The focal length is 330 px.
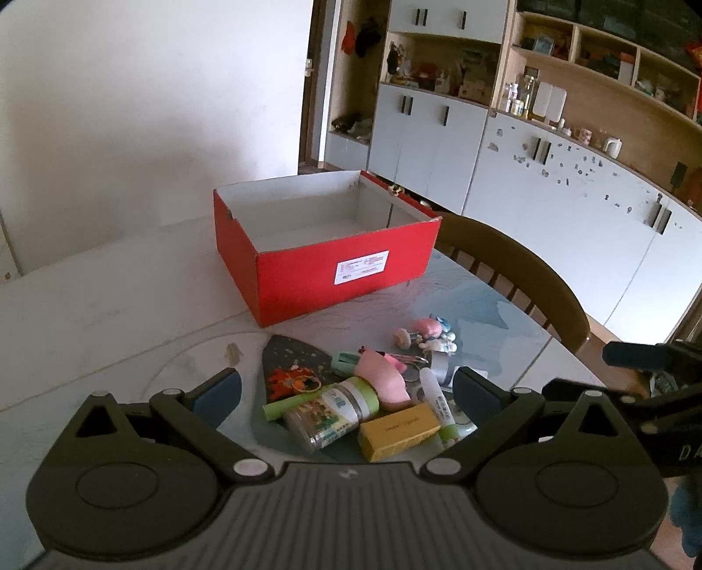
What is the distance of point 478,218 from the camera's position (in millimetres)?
2066

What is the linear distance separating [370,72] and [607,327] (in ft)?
9.334

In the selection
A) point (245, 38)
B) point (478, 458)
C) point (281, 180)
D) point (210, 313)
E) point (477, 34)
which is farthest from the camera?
point (477, 34)

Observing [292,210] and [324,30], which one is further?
[324,30]

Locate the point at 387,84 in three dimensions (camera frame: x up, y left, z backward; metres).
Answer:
(1.623, -0.315, -2.200)

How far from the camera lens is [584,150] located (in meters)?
1.336

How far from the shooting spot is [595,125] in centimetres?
141.5

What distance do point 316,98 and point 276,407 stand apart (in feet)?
10.320

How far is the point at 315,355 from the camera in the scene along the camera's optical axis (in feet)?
1.250

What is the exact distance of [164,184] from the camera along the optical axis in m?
1.057

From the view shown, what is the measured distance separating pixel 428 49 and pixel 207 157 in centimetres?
212.3

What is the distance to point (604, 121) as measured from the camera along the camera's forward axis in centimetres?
135.4

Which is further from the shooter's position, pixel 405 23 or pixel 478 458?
pixel 405 23

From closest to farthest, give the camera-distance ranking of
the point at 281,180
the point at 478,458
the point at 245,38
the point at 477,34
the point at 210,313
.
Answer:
the point at 478,458 → the point at 210,313 → the point at 281,180 → the point at 245,38 → the point at 477,34

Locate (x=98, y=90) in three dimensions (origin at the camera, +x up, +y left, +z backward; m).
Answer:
(0.658, 0.814, -0.685)

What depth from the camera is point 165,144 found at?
973 mm

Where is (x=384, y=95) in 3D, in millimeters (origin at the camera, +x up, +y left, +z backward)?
(1553, -290, -2266)

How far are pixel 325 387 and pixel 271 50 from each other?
4.134ft

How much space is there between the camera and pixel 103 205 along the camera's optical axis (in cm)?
92.9

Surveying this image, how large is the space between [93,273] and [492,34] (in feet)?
7.430

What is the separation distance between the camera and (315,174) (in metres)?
0.548

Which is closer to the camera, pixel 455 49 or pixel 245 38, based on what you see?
pixel 245 38

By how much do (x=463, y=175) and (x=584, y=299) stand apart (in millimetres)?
1144
